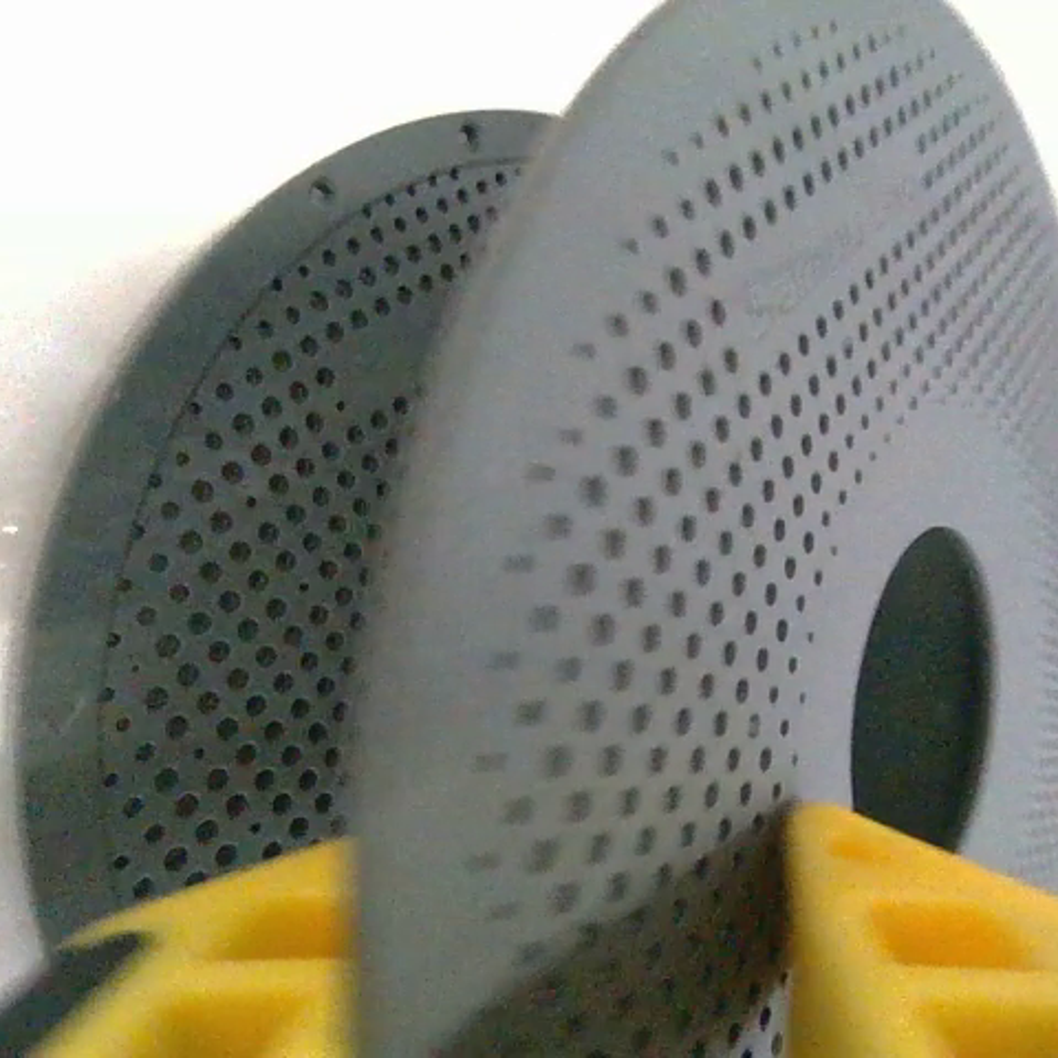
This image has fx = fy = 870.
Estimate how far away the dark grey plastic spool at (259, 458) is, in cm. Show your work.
Physical size ≈ 11.0 cm
Edge pixels: (135, 898), (348, 149)
Size in pixels = sqrt((348 - 135)^2 + (898 - 149)^2) = 779 px
Depth = focal length * physical size / size in pixels = 870 * 11.0 / 779 = 12.3 cm
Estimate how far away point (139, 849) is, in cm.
11.1
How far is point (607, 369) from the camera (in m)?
0.063
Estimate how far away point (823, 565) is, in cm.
8.7
